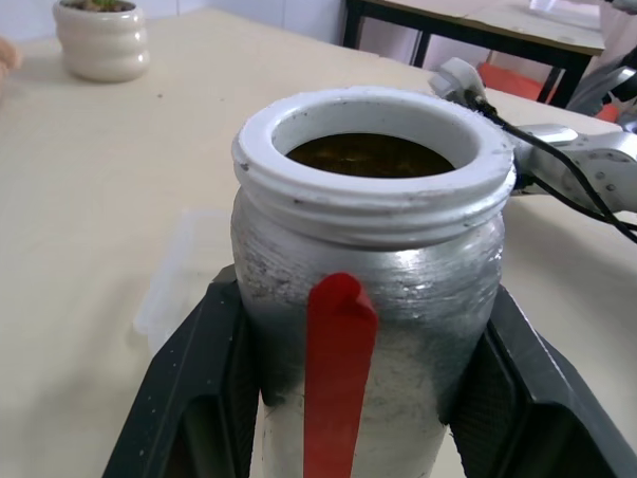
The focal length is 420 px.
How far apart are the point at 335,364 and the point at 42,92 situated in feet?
1.792

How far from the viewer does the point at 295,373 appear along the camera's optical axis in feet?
0.221

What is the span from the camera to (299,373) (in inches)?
2.63

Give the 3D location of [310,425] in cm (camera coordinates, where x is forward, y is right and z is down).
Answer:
(6.9, -0.1, 3.1)

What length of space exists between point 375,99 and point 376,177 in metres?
0.014

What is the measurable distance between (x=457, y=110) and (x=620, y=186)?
335mm

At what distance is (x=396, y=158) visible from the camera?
7.8cm

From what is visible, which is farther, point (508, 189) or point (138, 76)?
point (138, 76)

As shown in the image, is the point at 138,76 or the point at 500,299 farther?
the point at 138,76

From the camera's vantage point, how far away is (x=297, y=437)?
75mm

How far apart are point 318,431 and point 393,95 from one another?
59 mm

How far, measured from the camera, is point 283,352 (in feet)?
0.219

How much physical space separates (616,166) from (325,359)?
36.0cm

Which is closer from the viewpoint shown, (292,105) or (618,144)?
(292,105)

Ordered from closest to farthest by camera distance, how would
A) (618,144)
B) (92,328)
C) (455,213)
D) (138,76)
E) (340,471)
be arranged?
(455,213), (340,471), (92,328), (618,144), (138,76)

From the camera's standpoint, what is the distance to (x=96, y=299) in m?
0.250

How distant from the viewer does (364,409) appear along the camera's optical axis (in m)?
0.066

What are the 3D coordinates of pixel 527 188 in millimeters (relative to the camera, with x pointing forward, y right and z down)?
(390, 195, -47)

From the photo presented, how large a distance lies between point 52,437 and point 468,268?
21.0 centimetres

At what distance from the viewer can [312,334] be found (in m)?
0.059

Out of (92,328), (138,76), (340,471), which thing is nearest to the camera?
(340,471)

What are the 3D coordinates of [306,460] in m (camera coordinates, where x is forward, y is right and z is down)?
(0.076, -0.002, 0.041)

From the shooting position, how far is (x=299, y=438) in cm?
7.5
